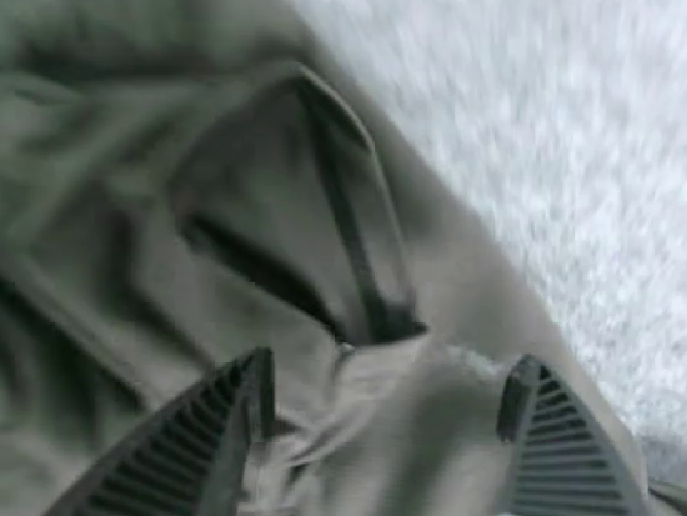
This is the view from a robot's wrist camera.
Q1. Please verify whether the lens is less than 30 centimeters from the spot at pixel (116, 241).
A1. Yes

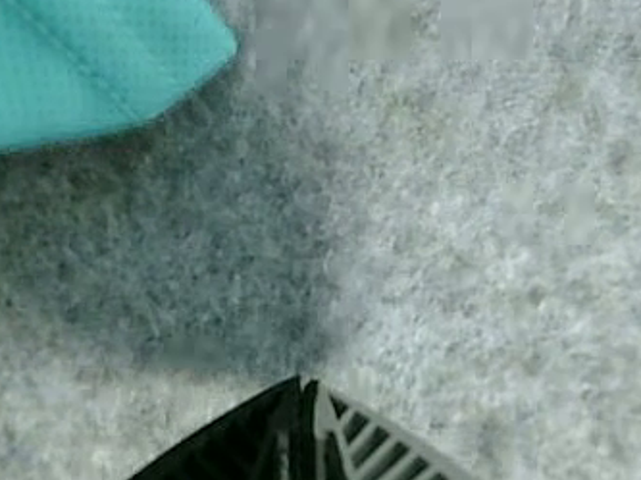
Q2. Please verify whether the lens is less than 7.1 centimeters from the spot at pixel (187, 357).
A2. No

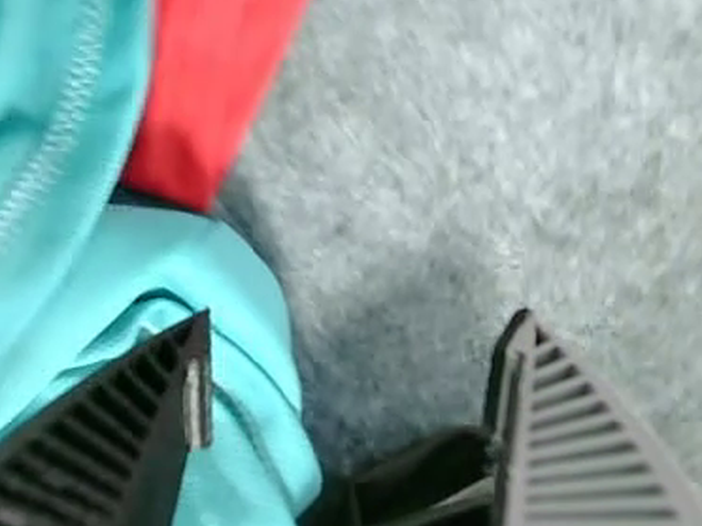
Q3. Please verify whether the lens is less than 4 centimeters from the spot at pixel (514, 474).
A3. No

